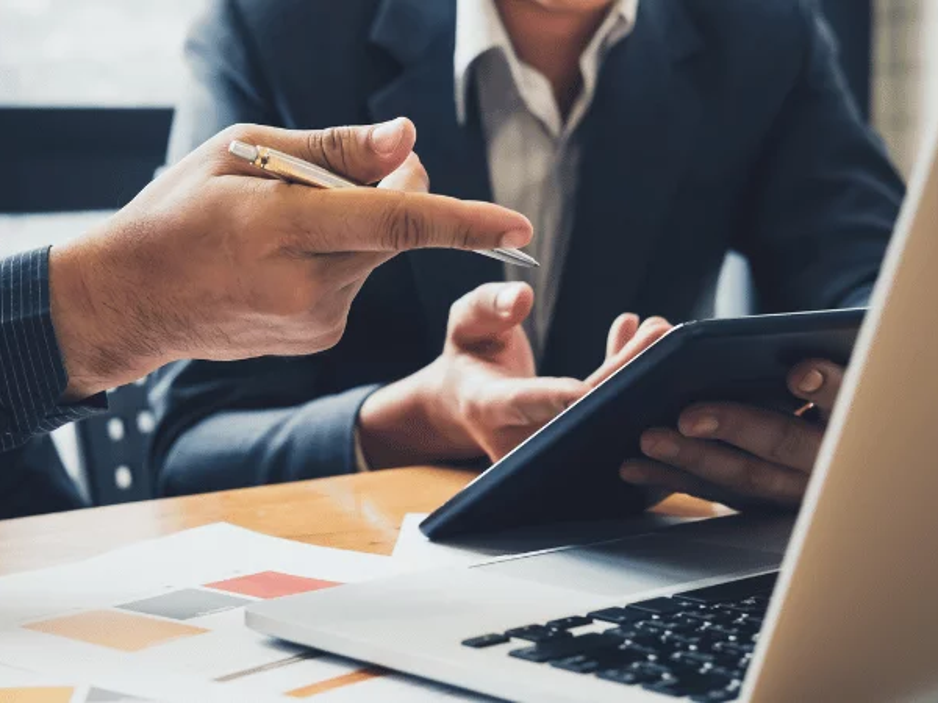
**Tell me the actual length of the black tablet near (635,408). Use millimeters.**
About 210 millimeters

